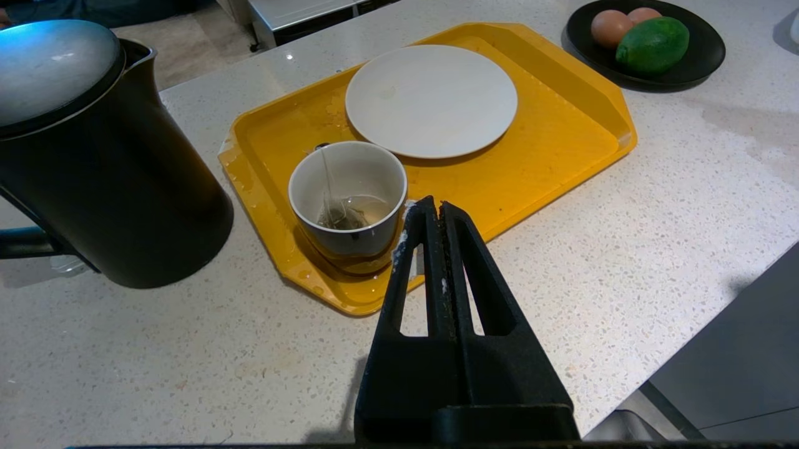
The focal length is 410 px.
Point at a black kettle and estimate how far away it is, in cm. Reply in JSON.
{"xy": [106, 181], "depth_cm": 28.1}
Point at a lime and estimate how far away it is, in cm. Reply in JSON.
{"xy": [652, 45], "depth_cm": 48.0}
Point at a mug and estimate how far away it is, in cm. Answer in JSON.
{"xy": [347, 186], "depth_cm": 35.6}
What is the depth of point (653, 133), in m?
0.471
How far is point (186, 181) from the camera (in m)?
0.340
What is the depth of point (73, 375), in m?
0.325
